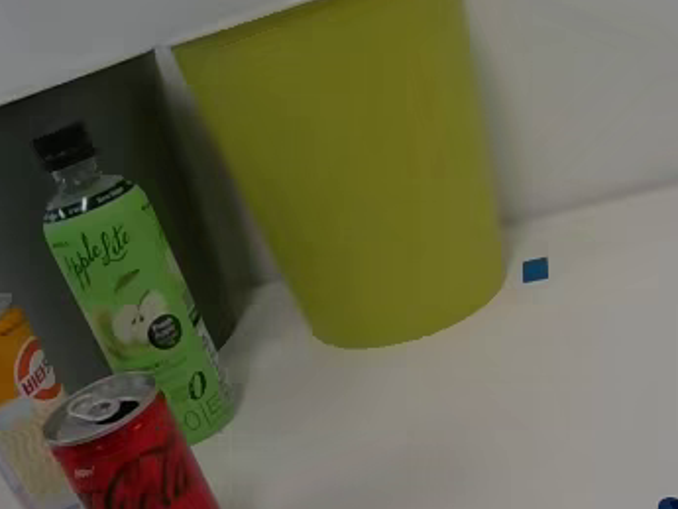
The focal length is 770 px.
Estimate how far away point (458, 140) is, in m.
0.49
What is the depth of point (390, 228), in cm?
49.1
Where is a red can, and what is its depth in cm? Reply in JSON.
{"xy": [124, 451], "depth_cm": 31.6}
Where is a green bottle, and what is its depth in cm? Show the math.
Location: (111, 246)
Edge pixels: (57, 129), (196, 441)
Size in the image = √((196 - 57)² + (441 - 129)²) = 342 px
Physical size ≈ 20.5 cm
Distance = focal length · physical size / size in the image = 770 · 20.5 / 342 = 46.2 cm
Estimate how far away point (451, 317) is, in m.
0.53
